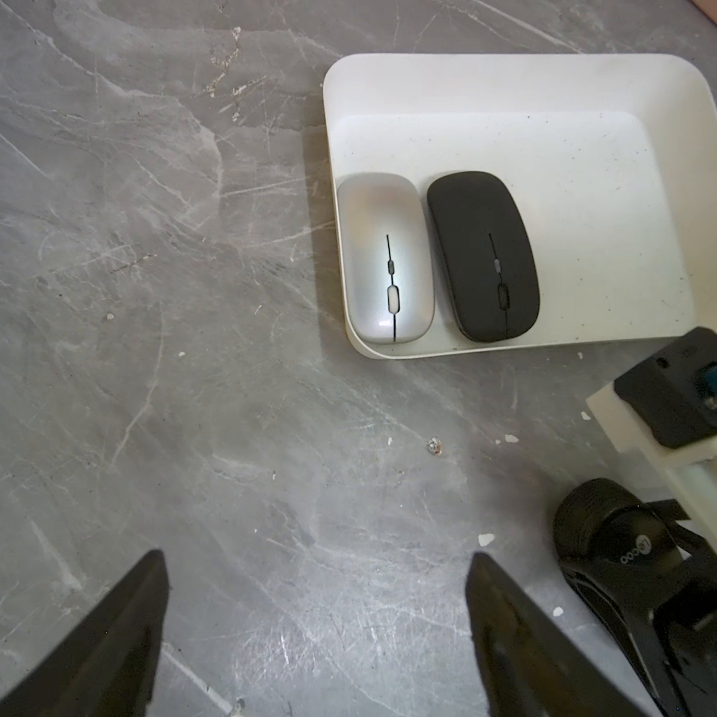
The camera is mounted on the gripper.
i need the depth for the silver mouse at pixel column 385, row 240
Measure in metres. Roughly 0.249 metres.
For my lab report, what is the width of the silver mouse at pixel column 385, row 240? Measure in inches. My estimate is 2.2 inches.
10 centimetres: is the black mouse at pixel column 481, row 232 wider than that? No.
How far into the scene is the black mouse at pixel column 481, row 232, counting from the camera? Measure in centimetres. Approximately 25.8 centimetres.
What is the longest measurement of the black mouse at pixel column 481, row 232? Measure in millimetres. About 109 millimetres.
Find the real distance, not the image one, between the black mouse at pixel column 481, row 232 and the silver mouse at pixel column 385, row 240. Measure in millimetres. Approximately 64 millimetres.
